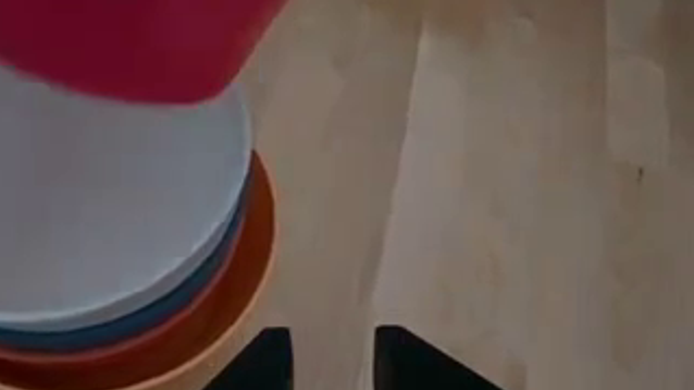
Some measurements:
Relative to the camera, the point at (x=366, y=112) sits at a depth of 45.5 cm.
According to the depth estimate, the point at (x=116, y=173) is 31.5 cm from the camera.
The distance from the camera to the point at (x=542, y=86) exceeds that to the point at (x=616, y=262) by 7.1 cm.
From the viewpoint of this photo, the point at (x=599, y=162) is 47.5 cm away.
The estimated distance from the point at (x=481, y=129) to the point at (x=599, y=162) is 7.9 cm.
